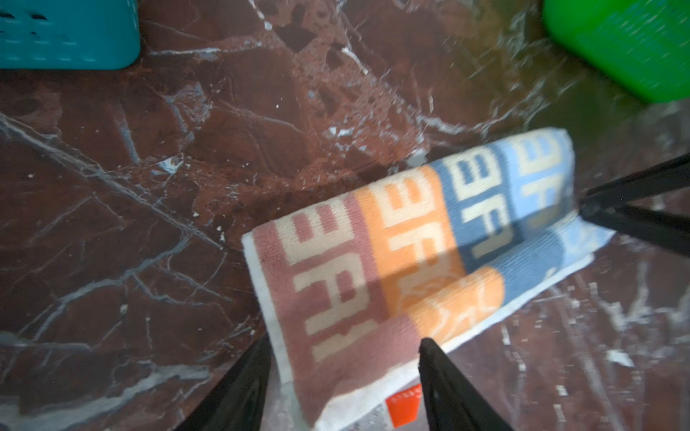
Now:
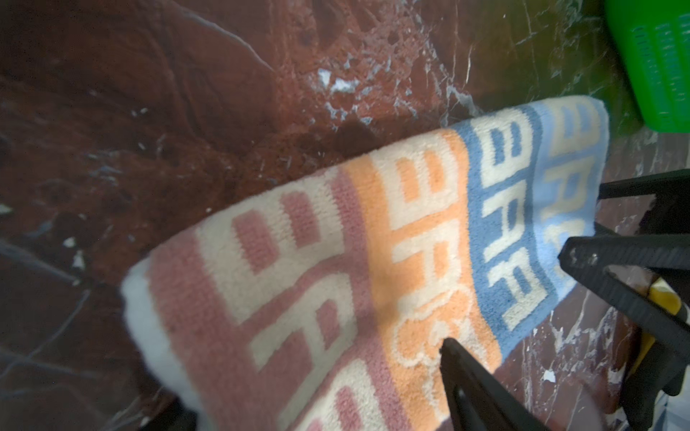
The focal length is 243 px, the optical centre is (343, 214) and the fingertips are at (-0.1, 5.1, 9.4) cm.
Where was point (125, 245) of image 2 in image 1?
[241, 229]
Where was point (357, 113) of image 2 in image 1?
[356, 145]
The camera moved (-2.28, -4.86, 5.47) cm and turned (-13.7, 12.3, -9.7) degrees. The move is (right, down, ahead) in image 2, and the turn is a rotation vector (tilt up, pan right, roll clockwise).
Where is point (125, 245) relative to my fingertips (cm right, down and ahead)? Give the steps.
In image 1: (241, 229)
Lens distortion: small
Corrected for the turn = (241, 229) rotated by (13.7, -12.3, 9.7) degrees = (173, 143)
Parallax in y = 143 - 245 = -102 px
Pixels from centre = 143 - 214 = -71 px
Depth = (focal length × move down - pixels from centre × move ahead) / parallax = (243 × (-4.86) - (-71) × 5.47) / (-102) = (-1180.98 - (-388.37)) / (-102) = -792.61 / (-102) = 7.8 cm
Right of the camera = (x - centre x) × depth / focal length = (125 - 343) × 7.8 / 243 = -7.0 cm
Down from the camera = (y - centre y) × depth / focal length = (245 - 214) × 7.8 / 243 = 1.0 cm
Offset = (right, down, depth) - fingertips = (-7.0, 1.0, 7.8) - (-0.1, 5.1, 9.4) = (-6.9, -4.1, -1.6) cm
Between the fingers? no
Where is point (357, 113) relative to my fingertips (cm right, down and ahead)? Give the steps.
In image 1: (356, 145)
Lens distortion: small
Corrected for the turn = (356, 145) rotated by (13.7, -12.3, 9.7) degrees = (320, 75)
Parallax in y = 75 - 113 = -38 px
Pixels from centre = 75 - 214 = -139 px
Depth = (focal length × move down - pixels from centre × move ahead) / parallax = (243 × (-4.86) - (-139) × 5.47) / (-38) = (-1180.98 - (-760.33)) / (-38) = -420.65 / (-38) = 11.1 cm
Right of the camera ≈ 0.6 cm
Down from the camera ≈ -4.3 cm
Offset = (right, down, depth) - fingertips = (0.6, -4.3, 11.1) - (-0.1, 5.1, 9.4) = (0.7, -9.4, 1.7) cm
Between the fingers? no
